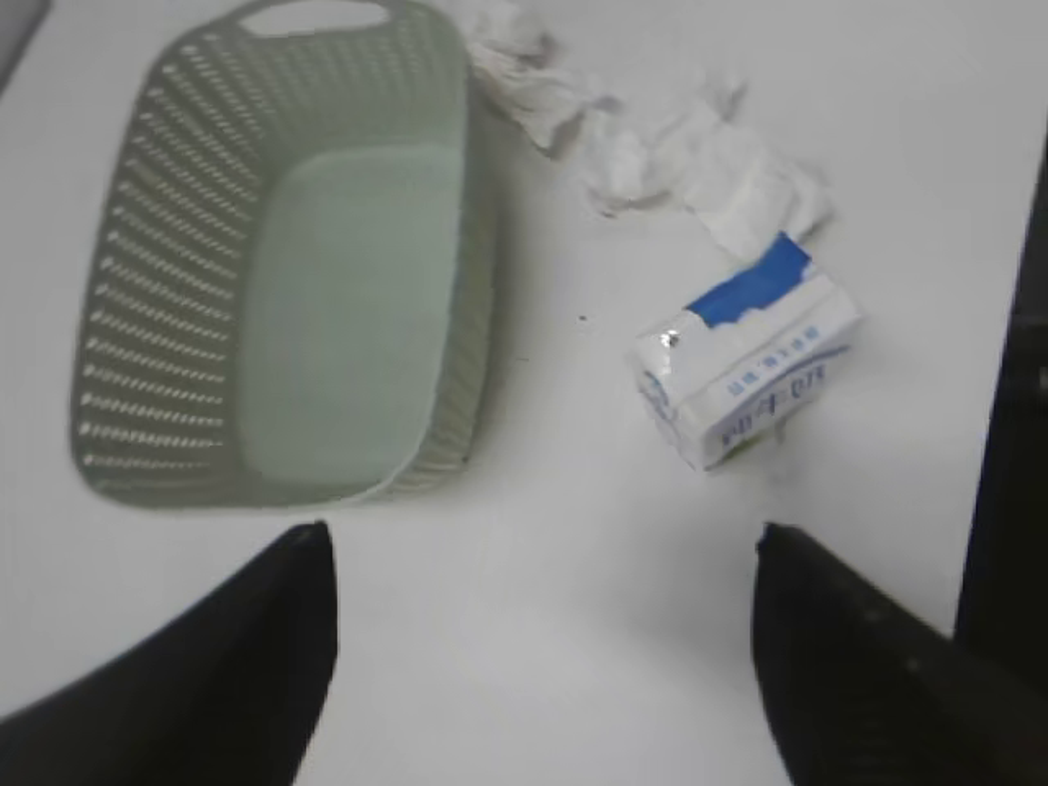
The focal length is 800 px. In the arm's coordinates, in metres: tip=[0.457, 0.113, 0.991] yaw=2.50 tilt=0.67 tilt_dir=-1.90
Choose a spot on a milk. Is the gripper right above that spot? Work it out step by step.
Milk: at (749, 369)
Where the gripper would land: (665, 595)
Offset right in the image ≈ 0.036 m
Offset up in the image ≈ 0.068 m
Image right, in the arm's axes = (cos(yaw), sin(yaw)) = (cos(2.50), sin(2.50)) = (-0.801, 0.598)
Image up, in the arm's axes = (-sin(yaw), cos(yaw)) = (-0.598, -0.801)
Move = offset right × image right + offset up × image up = 0.036 × (-0.801, 0.598) + 0.068 × (-0.598, -0.801) = (-0.070, -0.033) m
Goal = tip + move = (0.457, 0.113) + (-0.070, -0.033) = (0.387, 0.080) m
Distance to move = √((-0.070)² + (-0.033)²) = 0.077 m
Lined up (within 0.02 m)? 0.077 ≥ 0.02, so no
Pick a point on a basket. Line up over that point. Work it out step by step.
Basket: at (277, 261)
Where the gripper would land: (665, 595)
Offset right in the image ≈ -0.191 m
Offset up in the image ≈ 0.164 m
Image right, in the arm's axes = (cos(yaw), sin(yaw)) = (cos(2.50), sin(2.50)) = (-0.801, 0.598)
Image up, in the arm's axes = (-sin(yaw), cos(yaw)) = (-0.598, -0.801)
Move = offset right × image right + offset up × image up = -0.191 × (-0.801, 0.598) + 0.164 × (-0.598, -0.801) = (0.055, -0.246) m
Goal = tip + move = (0.457, 0.113) + (0.055, -0.246) = (0.512, -0.133) m
Distance to move = √(0.055² + (-0.246)²) = 0.252 m
Lined up before the move (within 0.02 m)? 0.252 ≥ 0.02, so no
